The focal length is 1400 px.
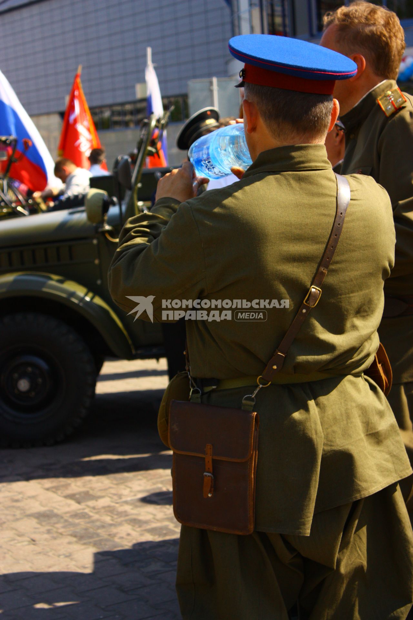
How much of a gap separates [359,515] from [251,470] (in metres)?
0.54

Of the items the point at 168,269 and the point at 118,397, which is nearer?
the point at 168,269

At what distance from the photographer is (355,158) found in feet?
16.9

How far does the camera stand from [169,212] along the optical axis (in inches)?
154

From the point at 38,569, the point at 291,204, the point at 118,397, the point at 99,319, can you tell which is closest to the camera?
the point at 291,204

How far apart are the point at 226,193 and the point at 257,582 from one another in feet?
3.57

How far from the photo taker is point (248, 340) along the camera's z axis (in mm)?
3687

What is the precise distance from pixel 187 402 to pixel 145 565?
2.83m

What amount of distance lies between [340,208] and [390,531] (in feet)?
3.58

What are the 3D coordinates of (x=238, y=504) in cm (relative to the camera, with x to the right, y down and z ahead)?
(8, 51, 372)

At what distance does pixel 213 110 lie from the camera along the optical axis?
808 cm

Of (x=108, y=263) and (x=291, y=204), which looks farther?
(x=108, y=263)

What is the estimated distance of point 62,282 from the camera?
33.3 ft

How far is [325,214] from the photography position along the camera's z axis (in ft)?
11.9

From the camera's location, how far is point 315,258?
3.63 m

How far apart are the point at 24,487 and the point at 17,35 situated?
219ft

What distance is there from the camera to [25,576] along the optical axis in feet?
20.8

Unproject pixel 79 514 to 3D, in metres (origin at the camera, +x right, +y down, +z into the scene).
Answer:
(-0.71, 1.14, 7.82)

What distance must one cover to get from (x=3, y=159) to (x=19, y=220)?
21.8 feet

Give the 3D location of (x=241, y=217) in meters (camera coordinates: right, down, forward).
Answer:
(0.09, -0.23, 3.50)

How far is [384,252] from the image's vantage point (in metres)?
3.91

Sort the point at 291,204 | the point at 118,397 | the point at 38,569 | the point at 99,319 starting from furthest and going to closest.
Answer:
1. the point at 118,397
2. the point at 99,319
3. the point at 38,569
4. the point at 291,204

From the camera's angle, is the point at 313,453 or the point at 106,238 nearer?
the point at 313,453
